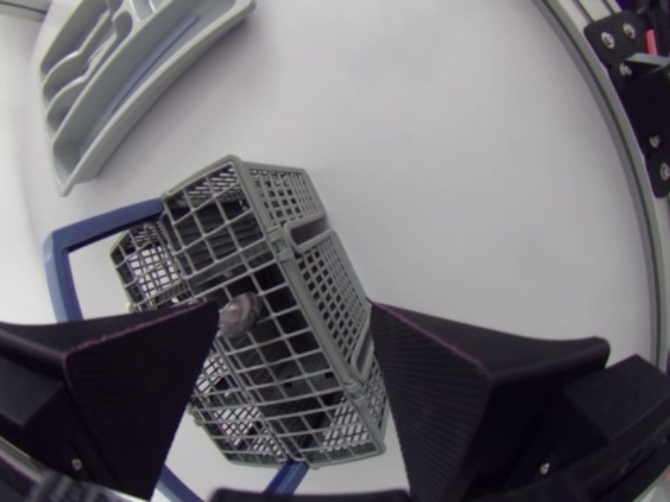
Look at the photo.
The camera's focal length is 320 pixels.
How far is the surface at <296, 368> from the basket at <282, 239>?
3.3 inches
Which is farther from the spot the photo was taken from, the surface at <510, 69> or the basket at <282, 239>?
The surface at <510, 69>
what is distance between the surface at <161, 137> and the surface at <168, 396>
13.1 inches
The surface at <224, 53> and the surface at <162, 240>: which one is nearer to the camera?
The surface at <162, 240>
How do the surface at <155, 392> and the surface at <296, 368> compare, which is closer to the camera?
The surface at <155, 392>
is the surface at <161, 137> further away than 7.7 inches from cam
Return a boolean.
True
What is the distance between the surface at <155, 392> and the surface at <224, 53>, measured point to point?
12.8 inches
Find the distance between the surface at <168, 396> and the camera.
2.8 inches
